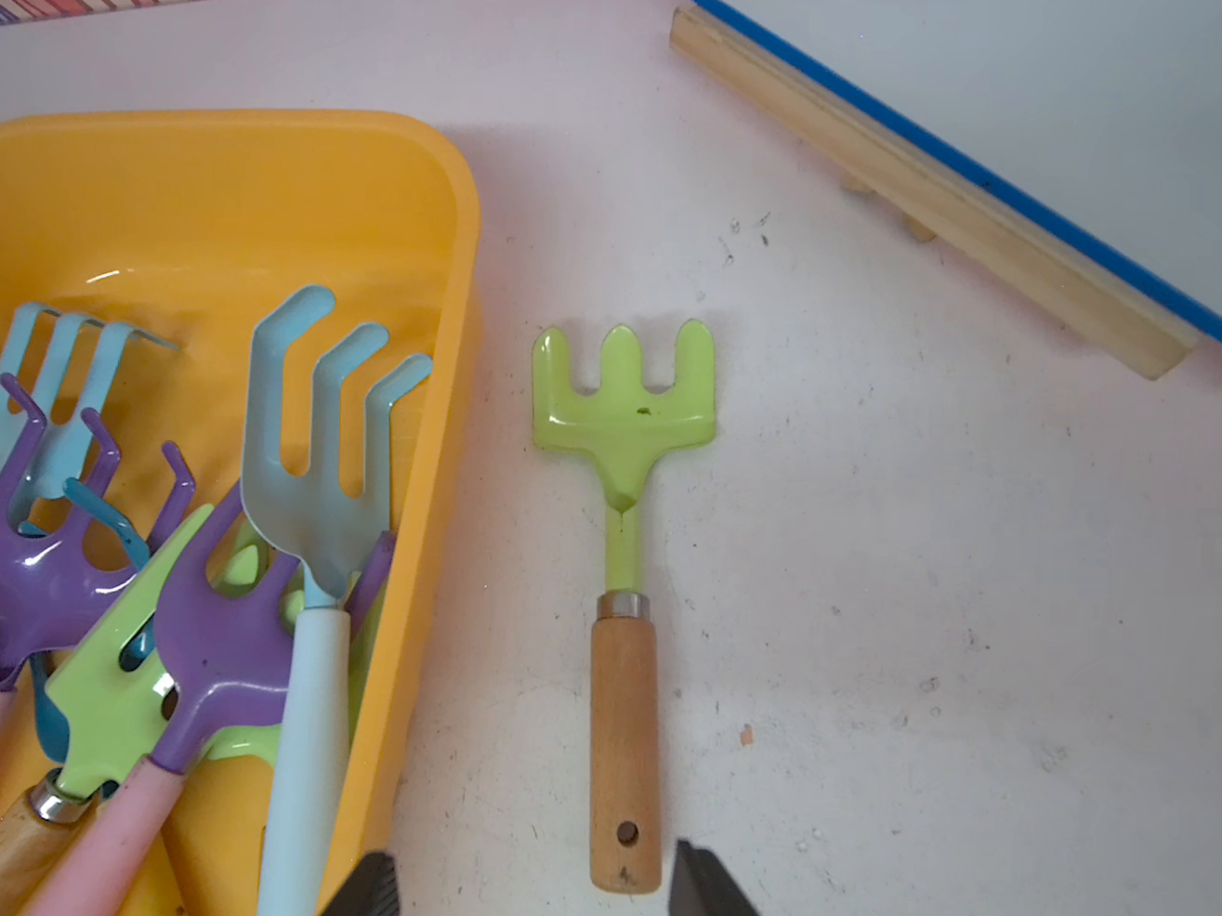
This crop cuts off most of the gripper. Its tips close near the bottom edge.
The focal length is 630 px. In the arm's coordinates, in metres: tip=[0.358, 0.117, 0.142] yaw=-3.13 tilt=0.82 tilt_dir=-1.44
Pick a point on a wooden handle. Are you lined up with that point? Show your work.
Wooden handle: at (624, 648)
Where the gripper would land if it went straight down: (592, 826)
Gap right in the picture: about 0.012 m
Gap up in the picture: about 0.051 m
Picture right, in the arm's axes = (cos(yaw), sin(yaw)) = (cos(-3.13), sin(-3.13)) = (-1.000, -0.012)
Picture up, in the arm's axes = (-sin(yaw), cos(yaw)) = (0.012, -1.000)
Move = gap right * picture right + gap up * picture up = 0.012 * (-1.000, -0.012) + 0.051 * (0.012, -1.000) = (-0.011, -0.051) m
Goal = tip + move = (0.358, 0.117) + (-0.011, -0.051) = (0.347, 0.066) m
Distance to move = sqrt((-0.011)^2 + (-0.051)^2) = 0.052 m
Lined up (within 0.02 m)? 0.052 >= 0.02, so no
